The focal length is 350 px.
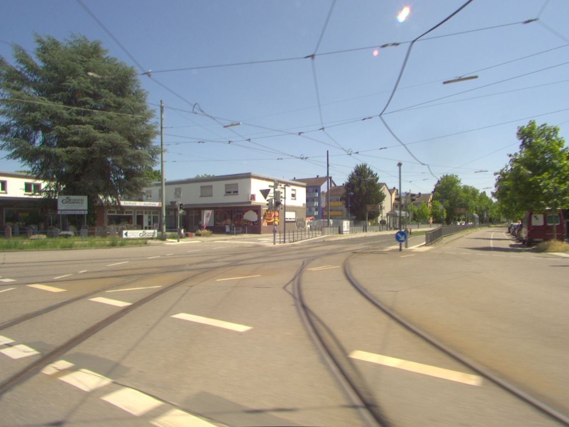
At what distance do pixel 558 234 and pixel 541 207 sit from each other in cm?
275

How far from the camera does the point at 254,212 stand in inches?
1706

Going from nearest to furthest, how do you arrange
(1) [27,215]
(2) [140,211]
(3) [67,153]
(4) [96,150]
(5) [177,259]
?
(5) [177,259]
(3) [67,153]
(4) [96,150]
(1) [27,215]
(2) [140,211]

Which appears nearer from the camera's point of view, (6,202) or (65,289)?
(65,289)

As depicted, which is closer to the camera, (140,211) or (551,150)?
(551,150)

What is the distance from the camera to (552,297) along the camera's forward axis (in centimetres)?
728

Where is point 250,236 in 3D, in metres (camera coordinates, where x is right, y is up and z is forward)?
(-3.88, -2.48, 39.61)

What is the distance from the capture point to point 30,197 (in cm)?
3651

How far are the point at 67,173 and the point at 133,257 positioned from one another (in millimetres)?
22853

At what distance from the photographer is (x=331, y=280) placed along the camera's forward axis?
9.25m

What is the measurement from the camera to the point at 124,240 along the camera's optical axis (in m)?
25.3

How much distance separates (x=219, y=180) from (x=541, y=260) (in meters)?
35.0

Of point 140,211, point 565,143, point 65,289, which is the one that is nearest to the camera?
point 65,289

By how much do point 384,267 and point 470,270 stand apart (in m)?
2.67

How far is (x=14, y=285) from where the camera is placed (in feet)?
27.1

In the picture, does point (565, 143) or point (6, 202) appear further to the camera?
point (6, 202)

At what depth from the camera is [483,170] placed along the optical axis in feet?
155

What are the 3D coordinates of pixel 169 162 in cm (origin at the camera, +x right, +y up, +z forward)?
(-988, 424, 2992)

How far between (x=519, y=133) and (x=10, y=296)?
25501mm

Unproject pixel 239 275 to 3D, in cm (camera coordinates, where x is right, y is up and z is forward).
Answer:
(-129, -171, 987)

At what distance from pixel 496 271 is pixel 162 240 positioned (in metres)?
25.2

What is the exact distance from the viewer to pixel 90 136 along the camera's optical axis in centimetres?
2959

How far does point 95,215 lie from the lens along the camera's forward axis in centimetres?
3450
